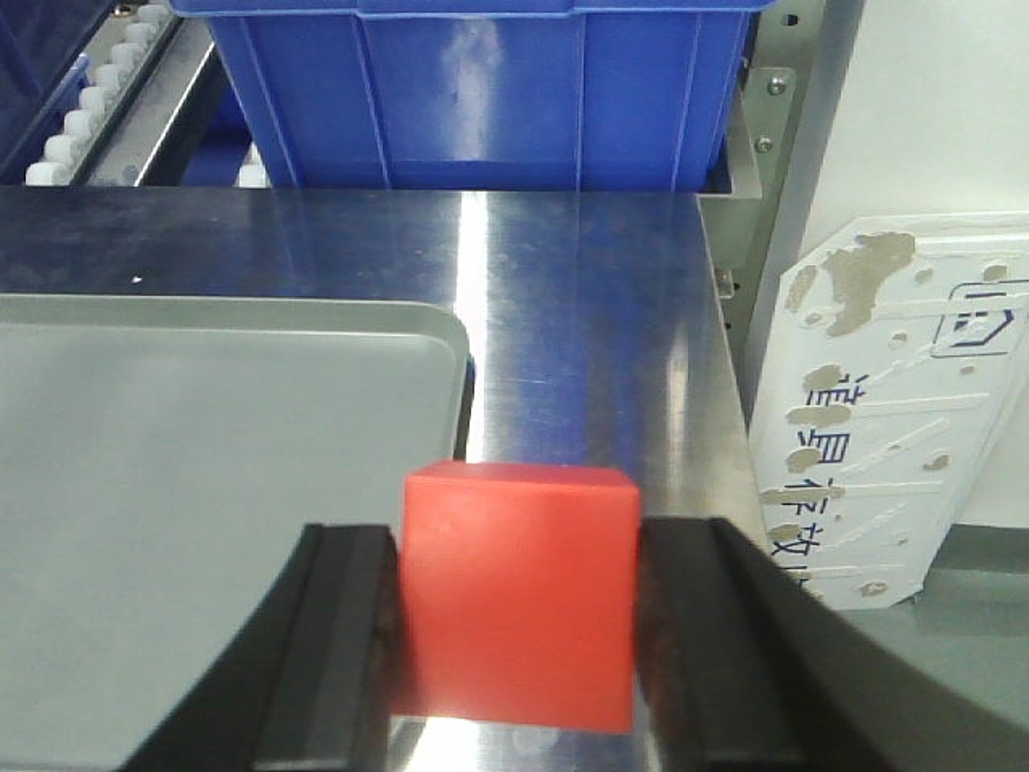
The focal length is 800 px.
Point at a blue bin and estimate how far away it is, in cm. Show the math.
Location: (491, 95)
Opposite edges: (238, 95), (730, 95)
Apparent span = 730 - 238 = 492 px
Physical span ≈ 31.8 cm
Distance = focal length × physical span / apparent span = 800 × 31.8 / 492 = 51.7 cm
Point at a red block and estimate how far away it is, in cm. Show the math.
Location: (516, 550)
Opposite edges: (403, 591), (632, 600)
Apparent span = √((632 - 403)² + (600 - 591)²) = 229 px
Physical span ≈ 3.0 cm
Distance = focal length × physical span / apparent span = 800 × 3.0 / 229 = 10.5 cm
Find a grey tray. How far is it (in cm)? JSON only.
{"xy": [180, 430], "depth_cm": 39.0}
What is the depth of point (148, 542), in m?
0.342
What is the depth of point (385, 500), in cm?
35.5
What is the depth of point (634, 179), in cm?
56.5
